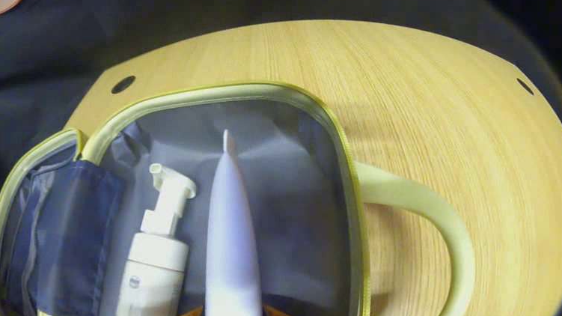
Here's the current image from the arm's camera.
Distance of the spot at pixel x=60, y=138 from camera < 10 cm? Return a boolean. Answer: false
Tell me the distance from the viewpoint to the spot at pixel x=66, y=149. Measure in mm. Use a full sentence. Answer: The distance between the lens and the spot at pixel x=66, y=149 is 204 mm.
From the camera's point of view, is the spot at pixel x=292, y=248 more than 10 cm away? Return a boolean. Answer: true
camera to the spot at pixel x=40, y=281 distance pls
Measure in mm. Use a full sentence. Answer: The camera sees the spot at pixel x=40, y=281 at a depth of 86 mm.
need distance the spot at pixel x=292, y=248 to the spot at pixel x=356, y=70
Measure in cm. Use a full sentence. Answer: The real-world distance between the spot at pixel x=292, y=248 and the spot at pixel x=356, y=70 is approximately 25.7 cm.
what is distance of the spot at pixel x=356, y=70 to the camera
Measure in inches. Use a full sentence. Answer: Measured from the camera, the spot at pixel x=356, y=70 is 11.3 in away.
